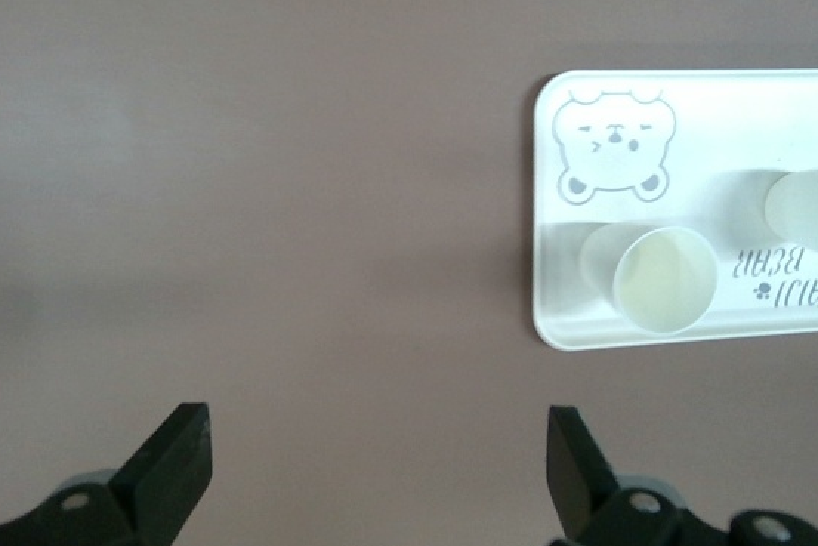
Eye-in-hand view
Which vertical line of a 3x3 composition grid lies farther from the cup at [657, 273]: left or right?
Left
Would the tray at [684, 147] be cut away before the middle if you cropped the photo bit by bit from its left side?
No
